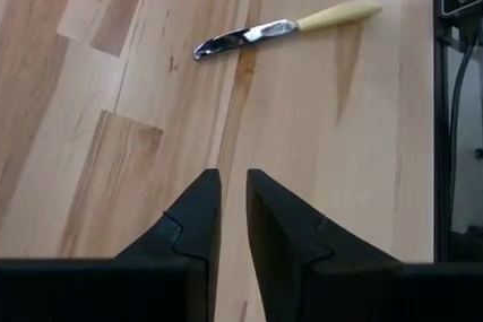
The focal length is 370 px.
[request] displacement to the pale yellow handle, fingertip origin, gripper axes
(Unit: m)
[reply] 0.139 metres to the right, then 0.042 metres up, then 0.269 metres forward
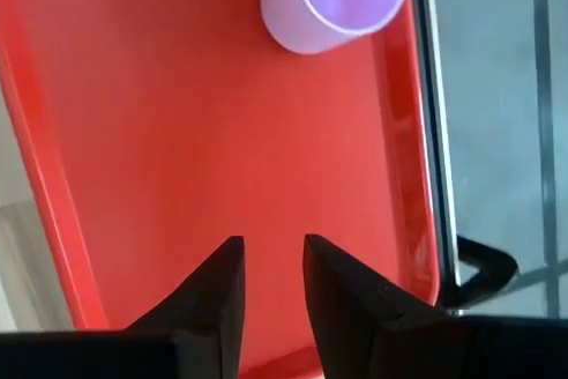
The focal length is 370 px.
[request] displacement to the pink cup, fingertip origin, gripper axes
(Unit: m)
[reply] 0.039 metres to the right, then 0.071 metres up, then 0.199 metres forward
